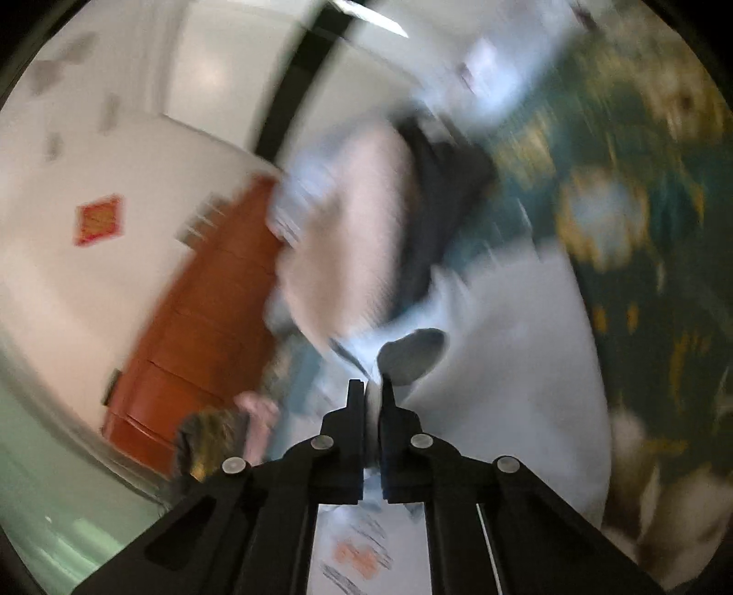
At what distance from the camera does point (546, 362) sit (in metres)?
0.115

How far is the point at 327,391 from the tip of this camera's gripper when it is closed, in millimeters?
242

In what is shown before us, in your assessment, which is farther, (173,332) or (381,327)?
(173,332)

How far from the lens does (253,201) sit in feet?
4.931

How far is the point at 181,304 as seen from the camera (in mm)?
1091

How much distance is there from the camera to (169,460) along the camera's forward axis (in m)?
0.813

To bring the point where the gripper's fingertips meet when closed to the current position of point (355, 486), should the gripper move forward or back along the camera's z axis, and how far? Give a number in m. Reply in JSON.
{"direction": "back", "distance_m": 0.061}

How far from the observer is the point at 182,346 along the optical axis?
3.355 feet

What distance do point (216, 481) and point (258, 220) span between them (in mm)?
1605

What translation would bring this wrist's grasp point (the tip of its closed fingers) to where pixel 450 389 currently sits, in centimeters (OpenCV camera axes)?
(5.4, 1.2, 4.3)

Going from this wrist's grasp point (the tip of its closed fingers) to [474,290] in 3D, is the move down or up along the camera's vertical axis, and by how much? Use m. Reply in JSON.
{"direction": "up", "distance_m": 0.054}

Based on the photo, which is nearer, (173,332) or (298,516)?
(298,516)

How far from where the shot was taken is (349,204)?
37.4cm

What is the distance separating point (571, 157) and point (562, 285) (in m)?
0.134

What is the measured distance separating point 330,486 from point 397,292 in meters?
0.248

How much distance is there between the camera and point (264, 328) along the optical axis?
1240 mm

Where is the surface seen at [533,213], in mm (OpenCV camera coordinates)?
(133, -80, 185)

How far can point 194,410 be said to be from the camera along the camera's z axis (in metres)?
0.944

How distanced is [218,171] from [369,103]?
112.5 cm

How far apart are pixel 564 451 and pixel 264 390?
1.102 meters

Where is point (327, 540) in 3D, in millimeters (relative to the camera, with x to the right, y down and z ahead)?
(-36, 212, 199)

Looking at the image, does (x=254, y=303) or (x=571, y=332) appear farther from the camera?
(x=254, y=303)

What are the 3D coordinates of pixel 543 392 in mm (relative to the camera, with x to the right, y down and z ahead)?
(82, 36, 108)

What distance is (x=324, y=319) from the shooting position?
0.390m

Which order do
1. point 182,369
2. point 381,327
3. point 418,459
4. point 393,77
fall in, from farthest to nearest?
point 393,77
point 182,369
point 381,327
point 418,459

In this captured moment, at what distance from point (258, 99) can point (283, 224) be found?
41.62 inches

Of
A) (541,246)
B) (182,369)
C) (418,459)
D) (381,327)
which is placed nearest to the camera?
(418,459)
